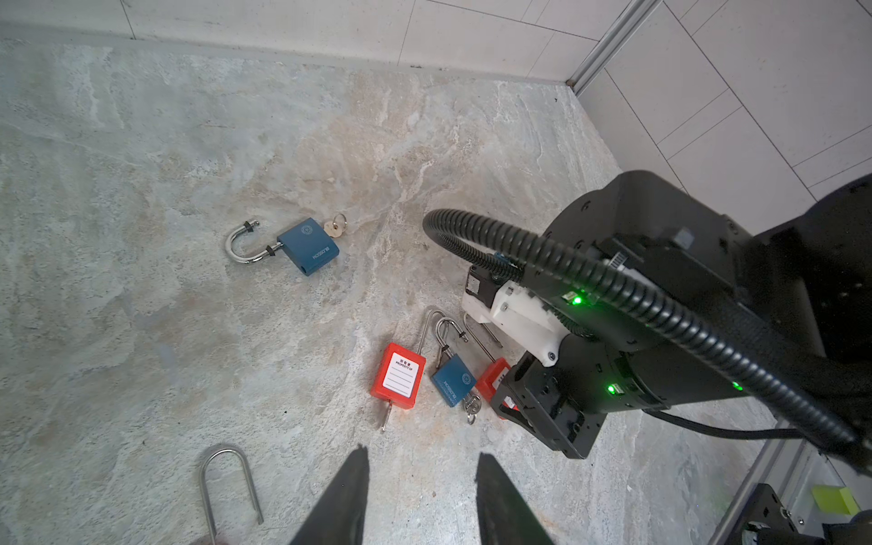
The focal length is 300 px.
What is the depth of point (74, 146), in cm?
26.2
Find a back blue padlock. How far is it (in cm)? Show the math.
Position in the image: (452, 379)
Endpoints: (439, 391), (468, 369)
Span in the image = √((468 - 439)² + (391 - 369)²) = 36 px
Actual span ≈ 3.6 cm
Distance = focal length · actual span / span in the image = 300 · 3.6 / 36 = 30.0 cm
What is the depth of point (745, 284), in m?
0.126
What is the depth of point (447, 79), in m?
0.507
